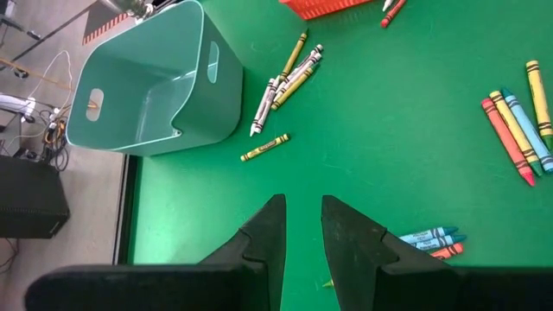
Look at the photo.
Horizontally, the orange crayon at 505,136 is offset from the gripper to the right.
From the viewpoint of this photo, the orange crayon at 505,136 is 26.3 cm away.
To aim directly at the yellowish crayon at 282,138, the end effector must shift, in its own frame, down.
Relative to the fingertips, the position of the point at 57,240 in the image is lower.
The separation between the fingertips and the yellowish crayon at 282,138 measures 27.5 cm.
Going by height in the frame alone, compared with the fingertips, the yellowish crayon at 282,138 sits higher.
